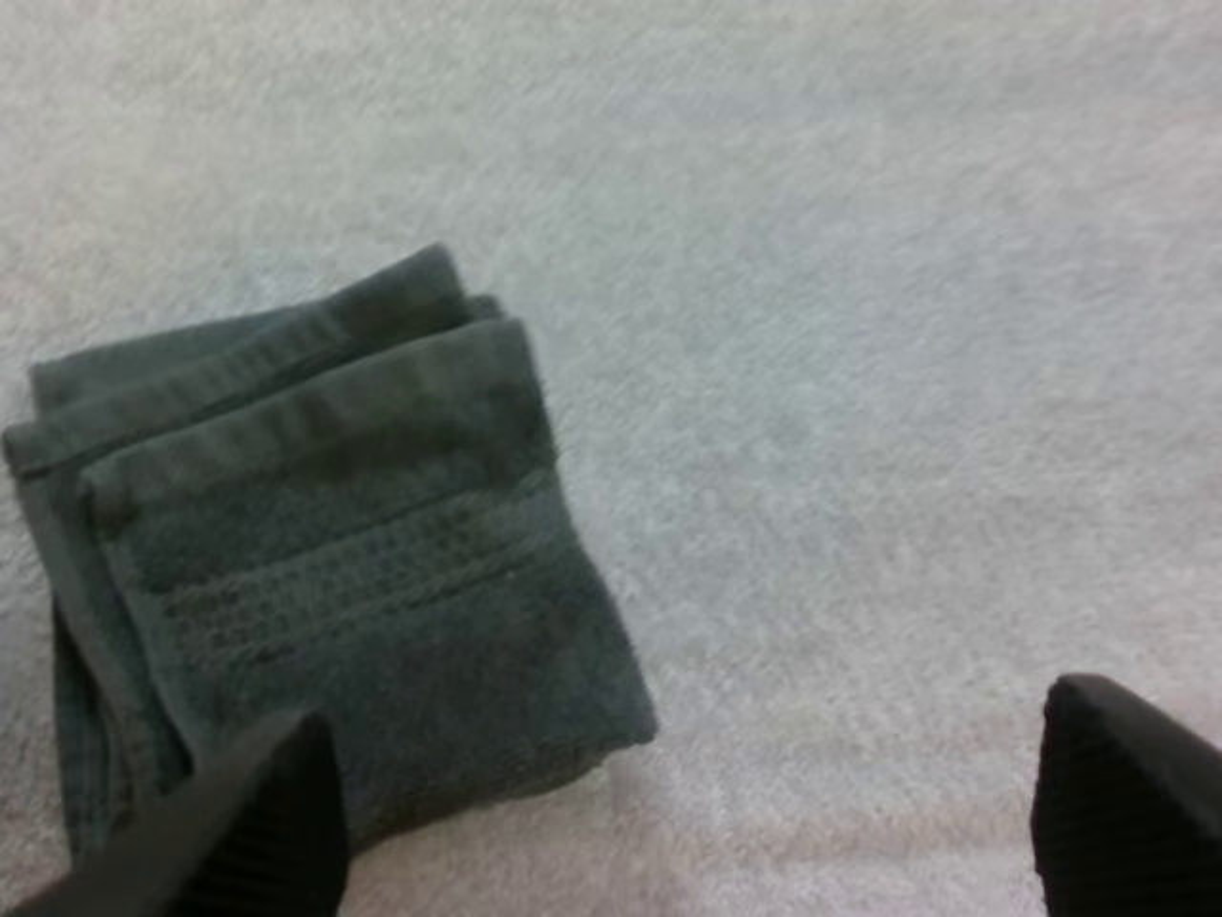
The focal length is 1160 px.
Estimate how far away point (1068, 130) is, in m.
0.448
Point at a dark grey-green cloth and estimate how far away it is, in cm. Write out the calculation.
Location: (294, 507)
Edge pixels: (226, 322), (380, 836)
Size in pixels = sqrt((380 - 226)**2 + (836 - 322)**2) = 537 px
Real size ~ 15.9 cm
Distance from the camera = focal length * real size / size in pixels = 1160 * 15.9 / 537 = 34.3 cm
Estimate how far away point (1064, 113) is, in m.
0.450
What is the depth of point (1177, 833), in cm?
7.6
